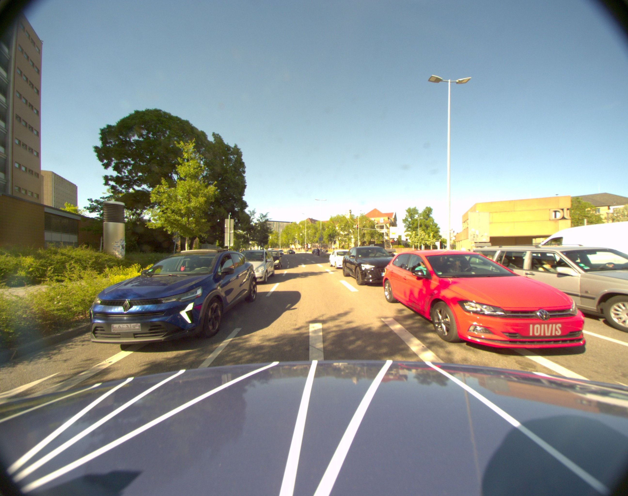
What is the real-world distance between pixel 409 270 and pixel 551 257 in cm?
307

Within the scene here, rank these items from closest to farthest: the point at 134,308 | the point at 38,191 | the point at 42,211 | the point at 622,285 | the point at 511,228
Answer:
the point at 134,308, the point at 622,285, the point at 42,211, the point at 511,228, the point at 38,191

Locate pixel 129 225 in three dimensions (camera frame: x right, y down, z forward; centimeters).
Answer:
(-1419, -187, 1683)

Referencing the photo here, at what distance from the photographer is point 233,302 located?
506 cm

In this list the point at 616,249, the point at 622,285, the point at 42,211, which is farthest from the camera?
the point at 42,211

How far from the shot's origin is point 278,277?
13427 mm

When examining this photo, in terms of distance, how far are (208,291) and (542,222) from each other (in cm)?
3833

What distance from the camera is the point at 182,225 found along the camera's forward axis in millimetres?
9646

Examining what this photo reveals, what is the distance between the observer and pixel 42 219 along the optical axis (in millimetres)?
17469

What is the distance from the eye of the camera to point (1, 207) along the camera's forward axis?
45.6 feet

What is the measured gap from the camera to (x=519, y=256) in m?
5.52

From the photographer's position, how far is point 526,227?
92.0 ft

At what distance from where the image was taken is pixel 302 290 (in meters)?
8.92

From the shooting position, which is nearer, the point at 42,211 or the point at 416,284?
the point at 416,284

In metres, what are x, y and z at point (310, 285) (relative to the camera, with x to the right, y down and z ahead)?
(-0.21, 1.61, 10.11)

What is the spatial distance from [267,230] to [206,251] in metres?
17.5

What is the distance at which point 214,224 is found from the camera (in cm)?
2658

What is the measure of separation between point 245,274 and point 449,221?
13.3m

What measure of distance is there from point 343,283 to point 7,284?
1319 centimetres

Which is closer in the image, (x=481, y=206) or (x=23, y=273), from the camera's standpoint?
(x=23, y=273)

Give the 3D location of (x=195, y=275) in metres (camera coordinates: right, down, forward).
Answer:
(-3.01, 0.63, 5.55)

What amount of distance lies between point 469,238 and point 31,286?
20.0 metres

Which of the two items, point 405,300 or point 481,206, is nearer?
point 405,300
